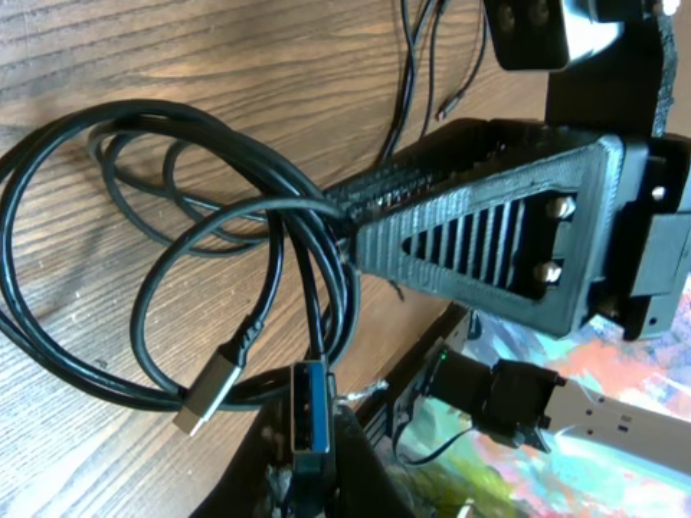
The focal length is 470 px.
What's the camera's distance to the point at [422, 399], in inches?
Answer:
about 22.1 in
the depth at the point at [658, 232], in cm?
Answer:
about 14.4 cm
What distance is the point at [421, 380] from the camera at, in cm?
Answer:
about 55.0 cm
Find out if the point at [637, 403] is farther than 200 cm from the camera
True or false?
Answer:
false
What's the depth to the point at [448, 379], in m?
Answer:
about 0.545 m
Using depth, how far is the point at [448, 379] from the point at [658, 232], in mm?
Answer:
about 428 mm
